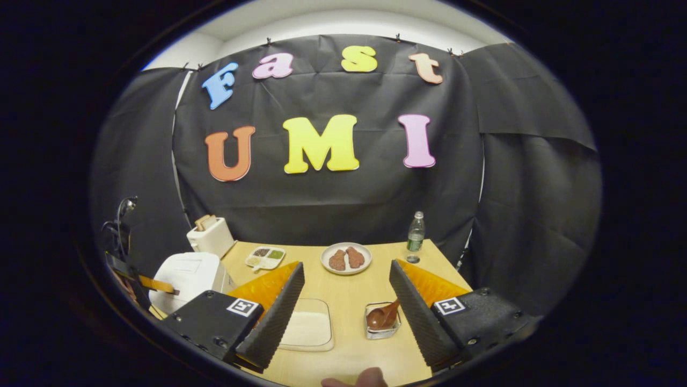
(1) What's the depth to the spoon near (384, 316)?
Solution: 303 mm, roughly.
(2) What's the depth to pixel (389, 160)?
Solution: 816 mm, roughly.
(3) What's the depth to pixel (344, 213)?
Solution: 851 mm, roughly.
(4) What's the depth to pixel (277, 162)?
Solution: 790 mm, roughly.
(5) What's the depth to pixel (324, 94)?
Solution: 741 mm, roughly.
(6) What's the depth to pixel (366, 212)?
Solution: 858 mm, roughly.
